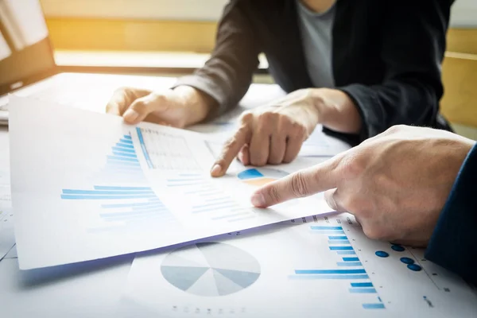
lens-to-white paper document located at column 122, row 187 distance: 0.445m.
